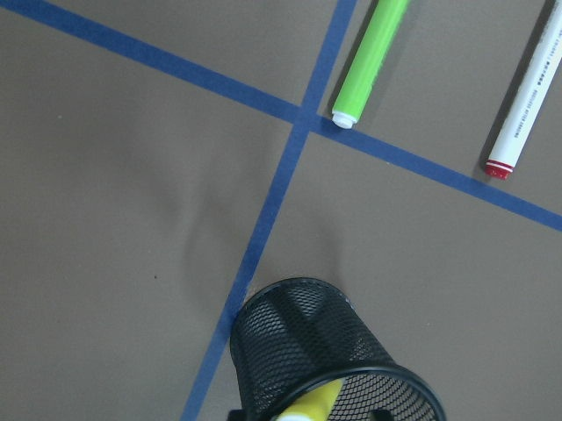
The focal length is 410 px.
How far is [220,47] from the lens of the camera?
0.211 m

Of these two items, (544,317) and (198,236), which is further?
(544,317)

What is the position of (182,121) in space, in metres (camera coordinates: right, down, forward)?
(-0.052, -0.048, 0.215)

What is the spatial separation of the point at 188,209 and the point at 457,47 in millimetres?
181

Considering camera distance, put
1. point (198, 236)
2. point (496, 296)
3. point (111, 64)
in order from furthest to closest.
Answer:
point (496, 296) > point (198, 236) > point (111, 64)

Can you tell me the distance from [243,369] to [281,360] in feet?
0.093

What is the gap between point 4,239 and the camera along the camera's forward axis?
0.694 feet

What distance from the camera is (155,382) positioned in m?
0.249

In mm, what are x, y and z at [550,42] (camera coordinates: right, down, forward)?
(157, -99, 236)

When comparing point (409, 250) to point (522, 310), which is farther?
point (522, 310)

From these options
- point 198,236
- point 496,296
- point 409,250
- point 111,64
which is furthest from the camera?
point 496,296

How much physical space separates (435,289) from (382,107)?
12.8cm

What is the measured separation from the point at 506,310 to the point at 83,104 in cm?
30.1

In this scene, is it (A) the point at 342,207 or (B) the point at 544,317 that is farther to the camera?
(B) the point at 544,317

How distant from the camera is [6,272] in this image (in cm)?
21.6

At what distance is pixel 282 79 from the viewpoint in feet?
0.725

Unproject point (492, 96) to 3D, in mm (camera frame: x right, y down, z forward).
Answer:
(129, -71, 249)

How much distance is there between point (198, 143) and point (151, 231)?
56 mm

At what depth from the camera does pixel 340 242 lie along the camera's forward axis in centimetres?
25.1

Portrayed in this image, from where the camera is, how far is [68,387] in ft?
0.780

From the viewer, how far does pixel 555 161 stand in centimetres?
27.0

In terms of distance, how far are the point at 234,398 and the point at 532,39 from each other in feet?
0.952

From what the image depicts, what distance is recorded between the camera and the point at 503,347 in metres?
0.299
